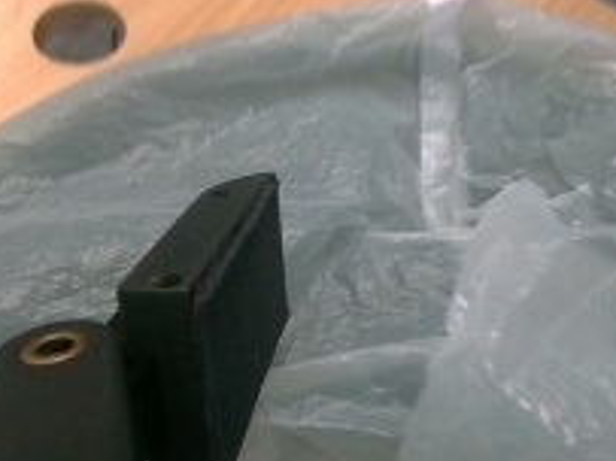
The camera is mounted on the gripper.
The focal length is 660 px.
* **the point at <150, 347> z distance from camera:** 7.9 cm
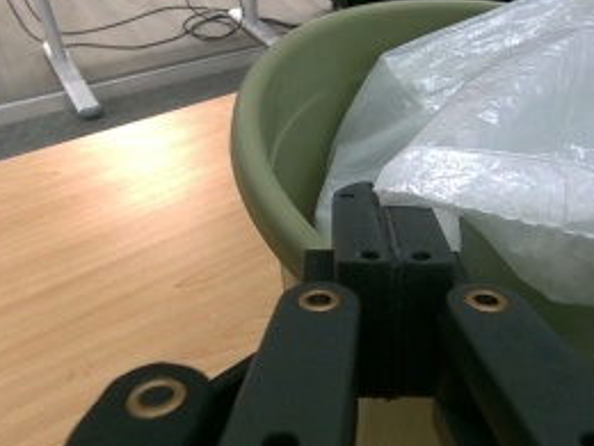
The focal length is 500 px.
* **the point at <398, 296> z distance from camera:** 8.5 cm
